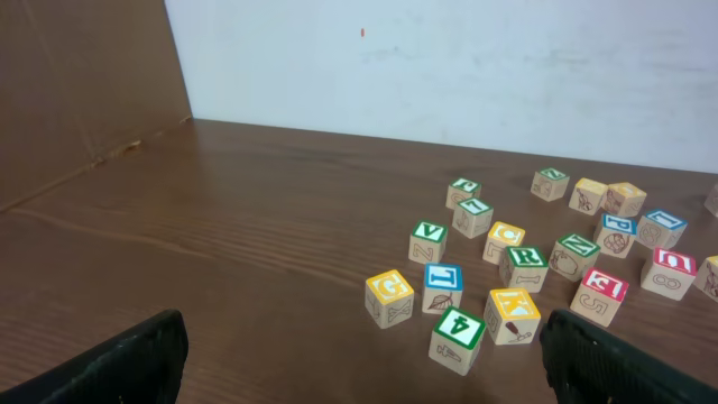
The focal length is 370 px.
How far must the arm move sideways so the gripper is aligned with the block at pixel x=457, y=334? Right: 68mm
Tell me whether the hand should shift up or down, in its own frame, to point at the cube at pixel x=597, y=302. Down
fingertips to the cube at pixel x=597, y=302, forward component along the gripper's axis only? 157mm
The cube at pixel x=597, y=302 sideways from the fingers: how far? Right: 191mm
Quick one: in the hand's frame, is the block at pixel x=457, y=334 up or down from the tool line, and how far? Down: 124mm
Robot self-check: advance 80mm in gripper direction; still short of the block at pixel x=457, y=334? Yes
